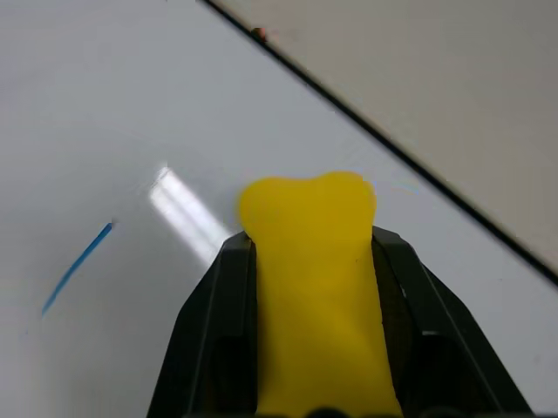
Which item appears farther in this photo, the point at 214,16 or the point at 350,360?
the point at 214,16

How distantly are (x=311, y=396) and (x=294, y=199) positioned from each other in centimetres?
4.7

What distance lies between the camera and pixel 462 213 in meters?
0.109

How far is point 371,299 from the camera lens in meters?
0.081

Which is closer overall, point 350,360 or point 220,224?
point 350,360

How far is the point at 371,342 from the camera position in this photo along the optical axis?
0.248 feet

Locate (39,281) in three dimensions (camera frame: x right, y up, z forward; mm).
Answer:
(-71, -22, 103)

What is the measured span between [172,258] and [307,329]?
50 millimetres

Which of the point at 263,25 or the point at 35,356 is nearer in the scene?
the point at 35,356

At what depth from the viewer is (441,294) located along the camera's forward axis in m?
0.069

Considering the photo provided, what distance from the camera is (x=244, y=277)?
0.073 meters

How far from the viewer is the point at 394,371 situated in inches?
2.78

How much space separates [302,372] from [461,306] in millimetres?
36

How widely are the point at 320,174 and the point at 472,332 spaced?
0.207ft

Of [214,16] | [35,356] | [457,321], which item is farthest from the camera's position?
[214,16]

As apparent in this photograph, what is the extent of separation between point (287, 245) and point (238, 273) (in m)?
0.017

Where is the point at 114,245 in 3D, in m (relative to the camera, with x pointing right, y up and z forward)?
(-0.050, -0.011, 0.108)

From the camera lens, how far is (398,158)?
0.115 m

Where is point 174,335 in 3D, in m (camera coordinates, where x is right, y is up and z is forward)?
(-0.018, -0.023, 0.063)

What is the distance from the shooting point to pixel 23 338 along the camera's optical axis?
0.097 m

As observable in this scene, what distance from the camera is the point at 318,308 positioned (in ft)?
0.260

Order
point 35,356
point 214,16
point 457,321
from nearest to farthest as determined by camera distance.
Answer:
point 457,321 < point 35,356 < point 214,16

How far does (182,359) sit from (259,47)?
0.117 metres
